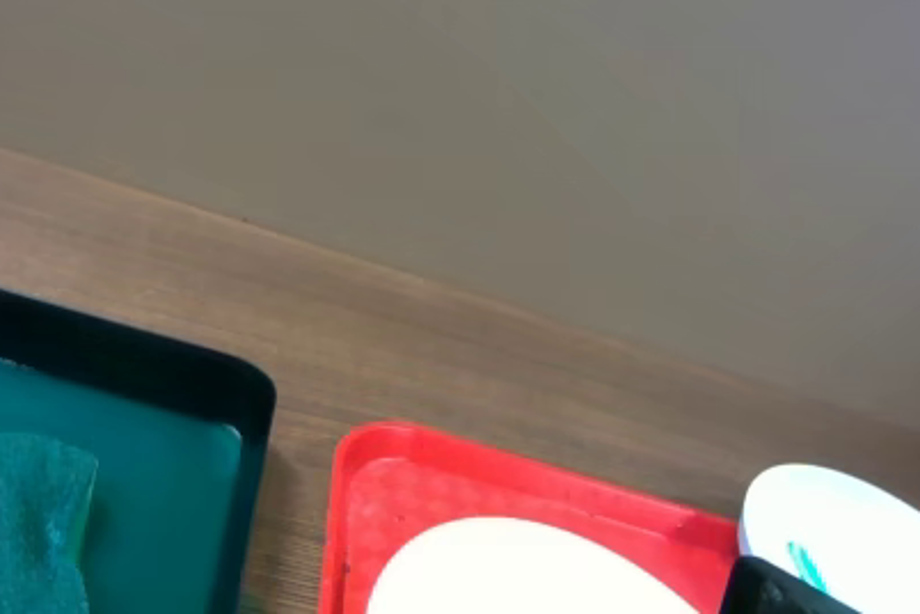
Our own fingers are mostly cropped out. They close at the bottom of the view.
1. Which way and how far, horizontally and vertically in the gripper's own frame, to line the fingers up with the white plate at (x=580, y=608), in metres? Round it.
Right 0.11 metres, then down 0.20 metres
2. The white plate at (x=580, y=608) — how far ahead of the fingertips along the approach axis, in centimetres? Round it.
19 centimetres
